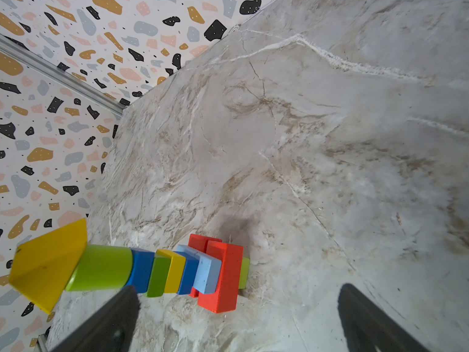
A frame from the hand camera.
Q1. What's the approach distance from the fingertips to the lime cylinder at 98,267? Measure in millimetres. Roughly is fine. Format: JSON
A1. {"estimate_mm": 42}

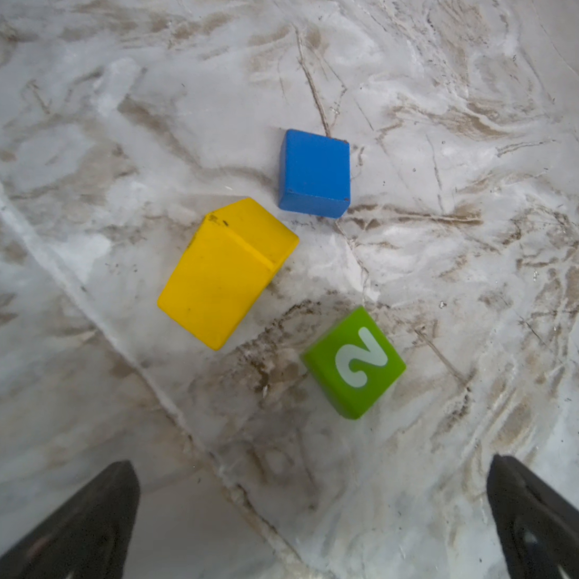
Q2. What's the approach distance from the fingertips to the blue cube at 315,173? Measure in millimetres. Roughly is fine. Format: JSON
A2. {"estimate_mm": 96}

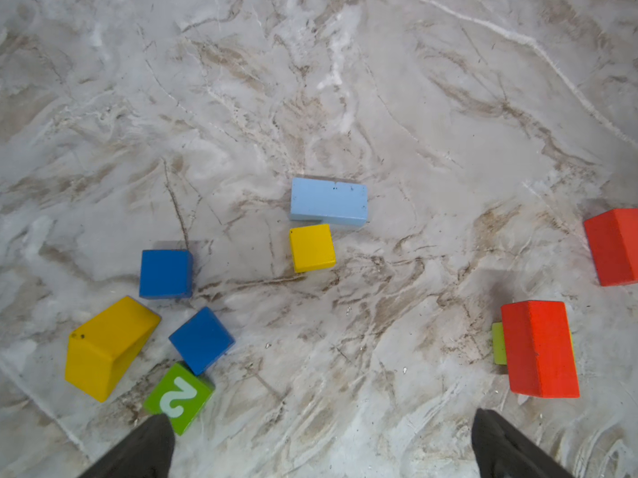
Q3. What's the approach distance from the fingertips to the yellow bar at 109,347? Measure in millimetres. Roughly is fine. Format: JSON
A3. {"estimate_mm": 79}

